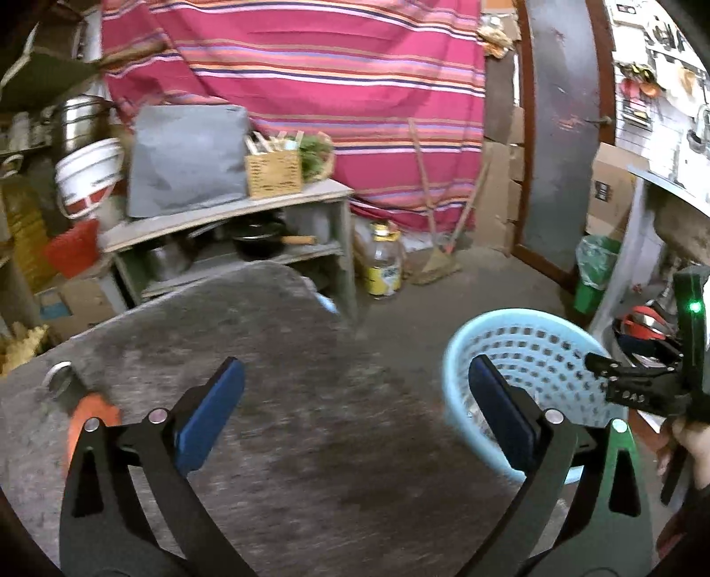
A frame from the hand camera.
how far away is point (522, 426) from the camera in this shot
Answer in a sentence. I'd say 0.06 metres.
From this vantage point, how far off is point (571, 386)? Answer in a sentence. That's 0.29 metres.
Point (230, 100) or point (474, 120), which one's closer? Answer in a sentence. It's point (230, 100).
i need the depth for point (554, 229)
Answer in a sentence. I'd estimate 1.23 metres.
